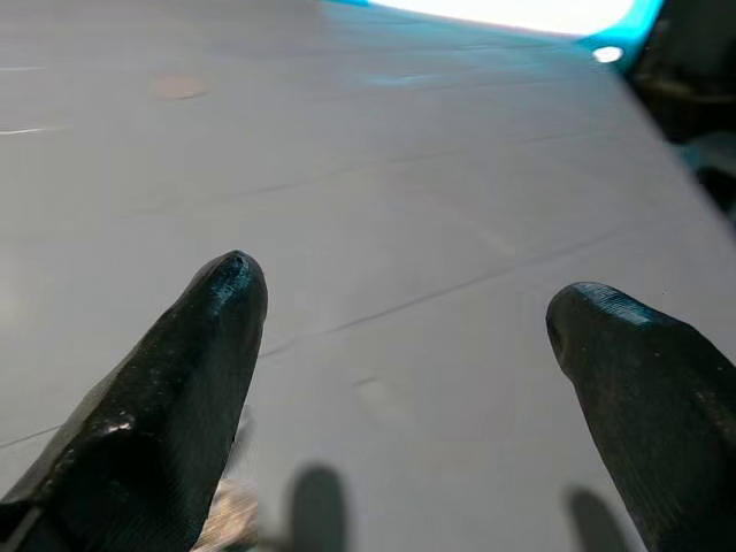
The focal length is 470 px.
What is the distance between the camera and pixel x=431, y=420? 0.142m.
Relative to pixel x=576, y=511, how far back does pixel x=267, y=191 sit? 0.106m.
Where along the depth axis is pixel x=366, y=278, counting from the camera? 0.189m.
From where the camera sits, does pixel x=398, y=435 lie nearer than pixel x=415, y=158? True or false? True.
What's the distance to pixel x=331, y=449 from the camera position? 0.134m.
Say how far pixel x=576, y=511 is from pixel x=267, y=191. 0.180m.
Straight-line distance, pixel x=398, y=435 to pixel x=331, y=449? 0.020m.
